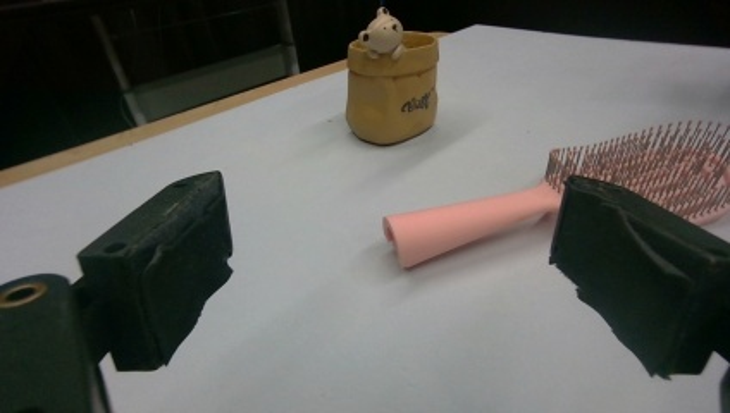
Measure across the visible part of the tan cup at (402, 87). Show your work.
Actual span ≈ 7.4 cm
Opposite edges: (349, 86), (435, 89)
Apparent span = √((435 - 349)² + (89 - 86)²) = 86 px
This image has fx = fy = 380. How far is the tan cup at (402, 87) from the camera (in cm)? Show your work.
Depth = focal length · actual span / apparent span = 380 · 7.4 / 86 = 32.7 cm
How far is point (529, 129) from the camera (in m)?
0.34
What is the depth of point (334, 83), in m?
0.48
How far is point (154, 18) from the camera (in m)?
1.51
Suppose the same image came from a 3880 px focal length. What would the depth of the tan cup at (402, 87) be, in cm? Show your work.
Depth = focal length · actual span / apparent span = 3880 · 7.4 / 86 = 333.9 cm
